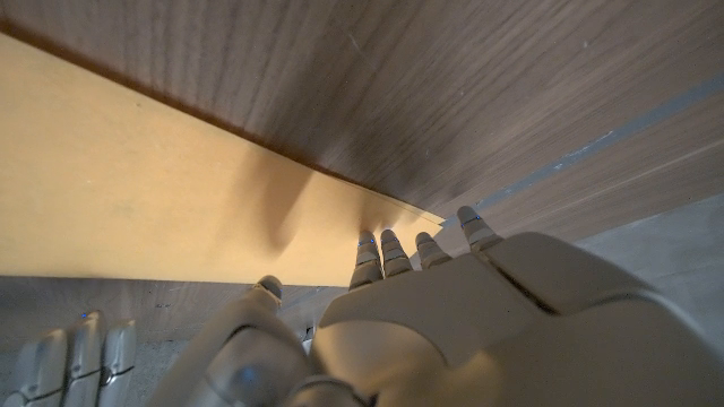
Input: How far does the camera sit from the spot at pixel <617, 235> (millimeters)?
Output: Close to 329 mm.
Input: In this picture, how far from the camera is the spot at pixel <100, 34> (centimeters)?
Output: That's 8.5 cm.
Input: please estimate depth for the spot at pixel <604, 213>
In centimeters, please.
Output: Somewhere near 28.8 cm.
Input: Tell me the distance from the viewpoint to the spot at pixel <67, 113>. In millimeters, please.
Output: I'd say 96 mm.
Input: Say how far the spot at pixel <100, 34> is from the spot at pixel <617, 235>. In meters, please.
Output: Around 0.500 m, point to point.
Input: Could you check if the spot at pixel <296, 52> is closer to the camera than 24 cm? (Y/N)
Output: Y
